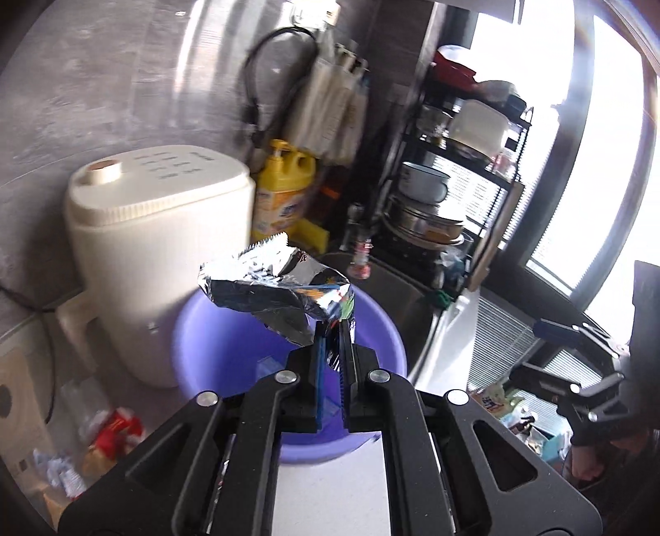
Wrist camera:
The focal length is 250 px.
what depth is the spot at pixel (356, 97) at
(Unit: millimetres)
515mm
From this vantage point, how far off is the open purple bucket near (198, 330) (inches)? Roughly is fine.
8in
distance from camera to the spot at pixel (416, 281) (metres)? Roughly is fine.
0.62m
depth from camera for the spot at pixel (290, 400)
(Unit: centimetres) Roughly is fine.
7cm
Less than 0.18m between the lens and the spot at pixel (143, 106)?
nope
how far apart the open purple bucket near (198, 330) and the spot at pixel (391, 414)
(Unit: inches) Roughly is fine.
7in
